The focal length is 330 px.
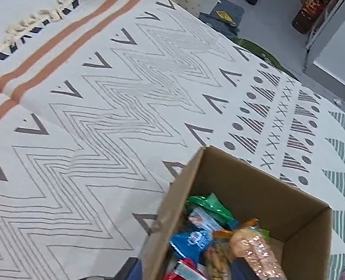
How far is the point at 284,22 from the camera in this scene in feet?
5.988

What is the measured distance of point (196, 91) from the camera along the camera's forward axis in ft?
1.746

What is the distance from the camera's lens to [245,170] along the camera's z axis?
1.052ft

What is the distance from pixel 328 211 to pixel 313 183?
165mm

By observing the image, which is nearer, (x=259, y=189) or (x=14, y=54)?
(x=259, y=189)

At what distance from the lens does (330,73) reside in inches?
59.23

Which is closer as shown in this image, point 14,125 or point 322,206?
point 322,206

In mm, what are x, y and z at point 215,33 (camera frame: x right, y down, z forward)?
(84, -214, 634)

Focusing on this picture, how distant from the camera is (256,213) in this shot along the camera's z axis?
1.157 ft

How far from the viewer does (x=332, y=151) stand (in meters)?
0.538

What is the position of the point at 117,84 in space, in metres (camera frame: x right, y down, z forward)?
(-0.083, -0.084, 0.489)

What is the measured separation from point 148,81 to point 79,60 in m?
0.116

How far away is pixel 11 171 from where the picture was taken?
1.146ft

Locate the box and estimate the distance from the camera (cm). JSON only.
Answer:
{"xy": [316, 240], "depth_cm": 30.5}

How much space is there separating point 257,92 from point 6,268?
0.482 metres

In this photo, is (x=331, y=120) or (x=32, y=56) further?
(x=331, y=120)

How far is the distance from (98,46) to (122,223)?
0.318 m

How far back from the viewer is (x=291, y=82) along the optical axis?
2.028ft
